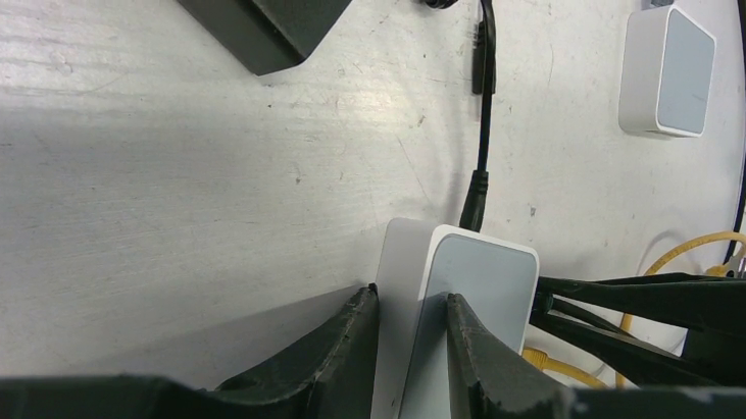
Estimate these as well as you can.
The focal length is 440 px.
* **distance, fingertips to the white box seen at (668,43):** 220 mm
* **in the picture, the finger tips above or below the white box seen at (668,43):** below
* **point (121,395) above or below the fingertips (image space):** below
